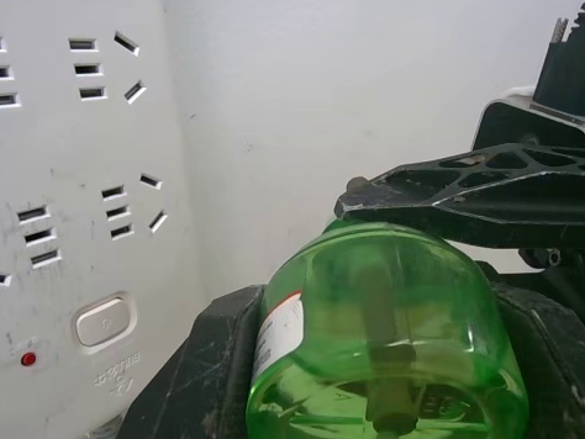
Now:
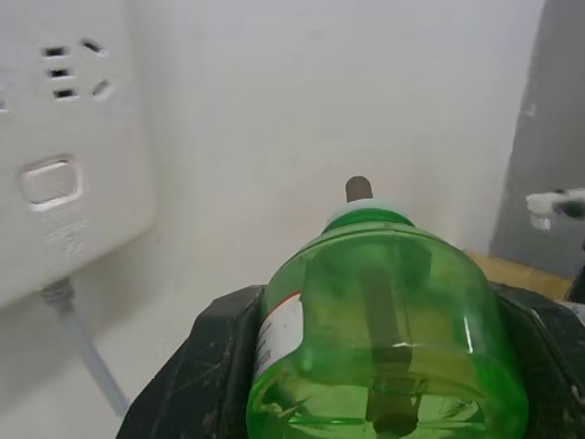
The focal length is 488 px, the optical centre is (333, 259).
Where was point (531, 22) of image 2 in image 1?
hidden
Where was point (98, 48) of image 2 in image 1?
[154, 181]
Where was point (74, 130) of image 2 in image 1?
[128, 266]
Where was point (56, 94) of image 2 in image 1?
[112, 233]
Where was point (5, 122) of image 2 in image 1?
[60, 270]
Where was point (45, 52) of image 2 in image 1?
[103, 194]
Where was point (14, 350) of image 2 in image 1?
out of view
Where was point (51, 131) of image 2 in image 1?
[105, 271]
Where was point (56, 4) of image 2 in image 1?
[115, 147]
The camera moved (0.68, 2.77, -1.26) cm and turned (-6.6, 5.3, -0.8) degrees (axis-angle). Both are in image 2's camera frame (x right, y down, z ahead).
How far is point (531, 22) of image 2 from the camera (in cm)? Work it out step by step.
In image 1: hidden, so can't triangulate
Depth: about 60.1 cm
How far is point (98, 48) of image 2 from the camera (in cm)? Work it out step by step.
In image 1: (154, 181)
Lens distortion: small
Corrected for the turn = (154, 181) rotated by (6.6, -5.3, 0.8) degrees = (97, 115)
Parallax in y = 115 - 48 = 67 px
Pixels from centre = 115 - 259 = -144 px
Depth = (focal length * move down - pixels from centre * move ahead) / parallax = (488 * 2.77 - (-144) * (-1.26)) / 67 = (1351.76 - 181.44) / 67 = 1170.32 / 67 = 17.5 cm
